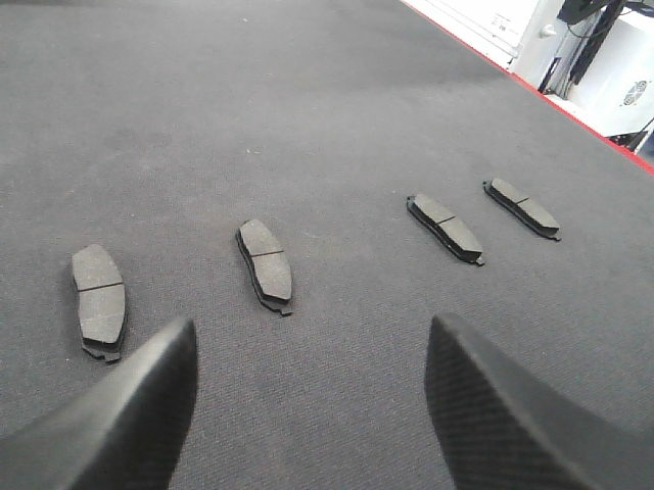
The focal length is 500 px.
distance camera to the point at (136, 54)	72.7 centimetres
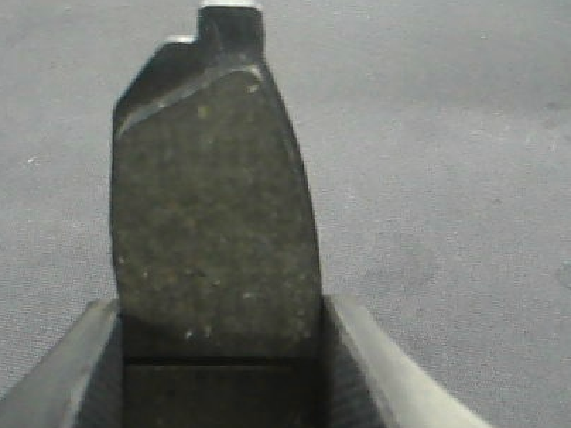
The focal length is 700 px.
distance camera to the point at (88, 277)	47.1 centimetres
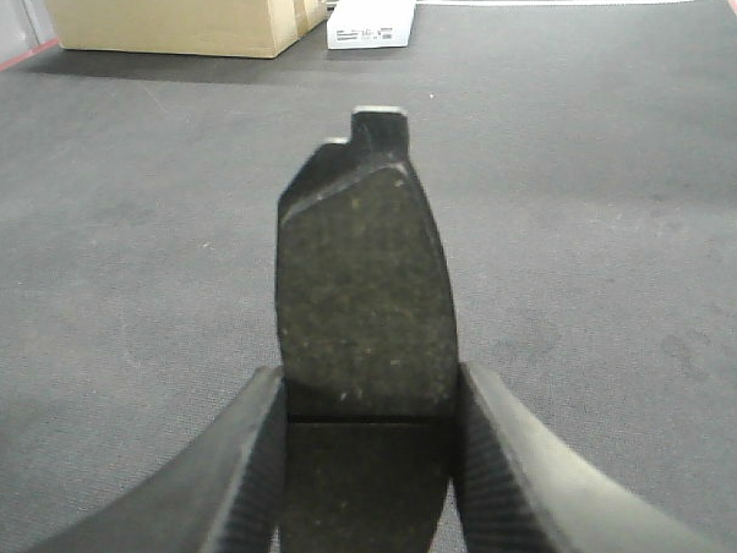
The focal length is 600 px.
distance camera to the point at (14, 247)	62.6 centimetres
